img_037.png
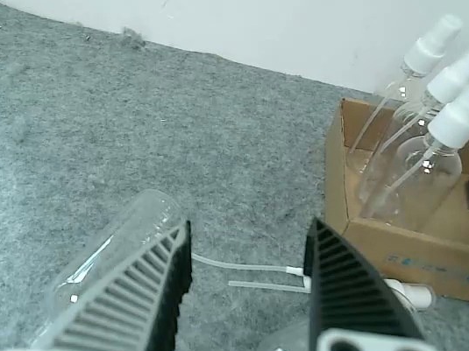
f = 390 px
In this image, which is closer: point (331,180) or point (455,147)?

point (455,147)

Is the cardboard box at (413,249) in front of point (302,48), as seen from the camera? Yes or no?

yes

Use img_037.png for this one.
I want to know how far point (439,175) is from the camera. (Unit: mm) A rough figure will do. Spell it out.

two hundred fifty-three millimetres

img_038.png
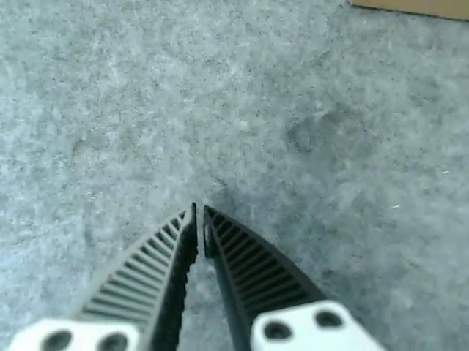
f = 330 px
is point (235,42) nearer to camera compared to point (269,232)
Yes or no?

no

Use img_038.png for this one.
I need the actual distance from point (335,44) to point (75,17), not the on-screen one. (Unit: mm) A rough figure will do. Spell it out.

one hundred fifty-seven millimetres

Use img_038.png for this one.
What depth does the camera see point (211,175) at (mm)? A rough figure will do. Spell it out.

one hundred sixty-eight millimetres

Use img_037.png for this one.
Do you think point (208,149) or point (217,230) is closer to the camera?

point (217,230)

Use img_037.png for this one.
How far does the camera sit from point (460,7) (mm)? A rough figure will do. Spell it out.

four hundred ten millimetres

